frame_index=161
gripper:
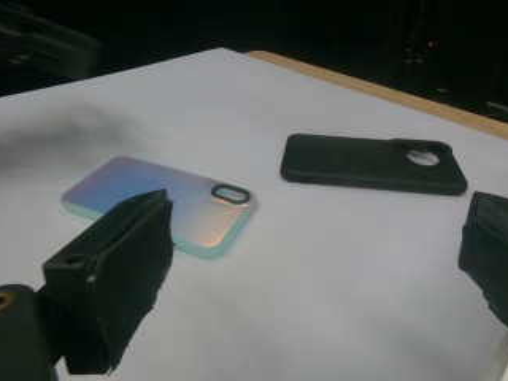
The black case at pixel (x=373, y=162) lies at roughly 31.1 cm from the camera.
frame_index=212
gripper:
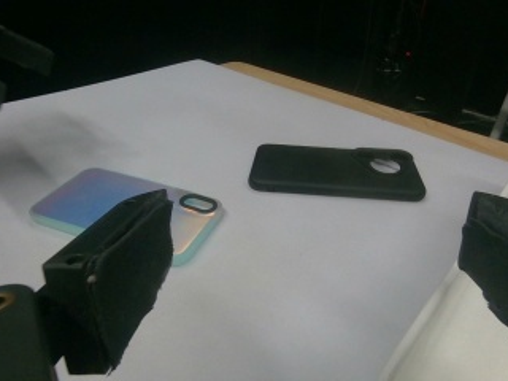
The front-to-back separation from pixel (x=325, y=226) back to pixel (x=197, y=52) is 116.2 cm.
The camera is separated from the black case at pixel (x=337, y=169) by 33.2 cm.
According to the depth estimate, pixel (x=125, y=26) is 115.1 cm from the camera.
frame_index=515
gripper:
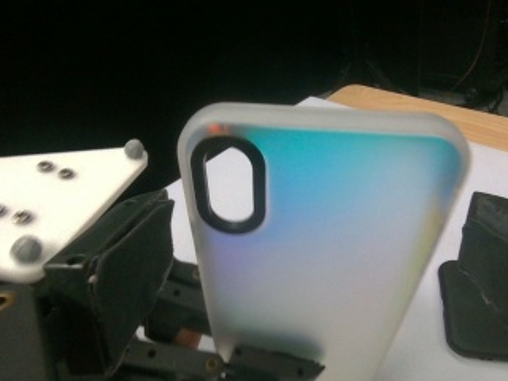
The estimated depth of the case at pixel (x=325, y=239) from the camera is 10.3 cm.
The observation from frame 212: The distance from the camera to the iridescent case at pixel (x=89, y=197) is 31.0 cm.
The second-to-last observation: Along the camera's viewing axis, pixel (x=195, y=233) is 27.7 cm out.
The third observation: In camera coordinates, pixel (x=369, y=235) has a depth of 9.9 cm.
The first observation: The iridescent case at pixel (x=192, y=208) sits 27.9 cm from the camera.
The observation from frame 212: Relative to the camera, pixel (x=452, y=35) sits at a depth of 155.9 cm.
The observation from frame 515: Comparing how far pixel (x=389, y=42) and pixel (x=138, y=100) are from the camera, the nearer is pixel (x=138, y=100).
